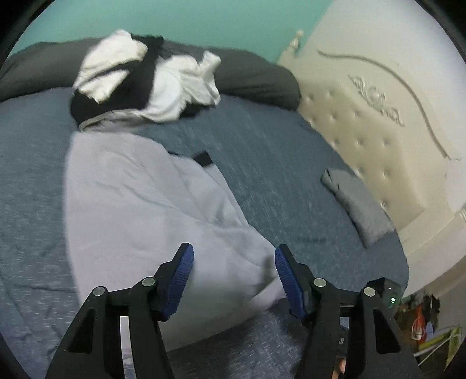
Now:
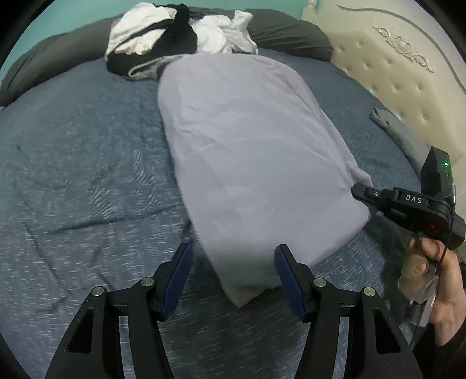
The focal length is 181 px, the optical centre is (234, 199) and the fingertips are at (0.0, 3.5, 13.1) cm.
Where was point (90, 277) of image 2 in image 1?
[45, 325]
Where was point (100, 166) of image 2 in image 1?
[46, 241]
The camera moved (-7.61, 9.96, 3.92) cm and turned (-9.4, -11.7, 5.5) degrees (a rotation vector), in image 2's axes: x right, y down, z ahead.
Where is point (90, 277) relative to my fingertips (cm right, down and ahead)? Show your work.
Same point in image 1: (45, 325)
Lens distortion: too large to triangulate
Estimated depth ≈ 12.2 cm
Right of the camera ≈ -14.2 cm
Down from the camera ≈ 7.7 cm
From the fingertips = (right, down, depth) - fingertips = (-14.2, 7.7, 12.2) - (0.0, 3.5, 13.1) = (-14.2, 4.2, -0.9) cm
Would closing now pinch that exact spot? no
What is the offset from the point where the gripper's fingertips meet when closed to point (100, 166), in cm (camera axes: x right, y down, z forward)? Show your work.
Same point in image 1: (46, 241)
Lens distortion: too large to triangulate
Estimated depth ≈ 17.7 cm
Right of the camera ≈ -16.8 cm
Down from the camera ≈ -4.1 cm
From the fingertips = (right, down, depth) - fingertips = (-16.8, -4.1, 17.7) - (0.0, 3.5, 13.1) = (-16.8, -7.6, 4.6) cm
Would closing now pinch that exact spot? no
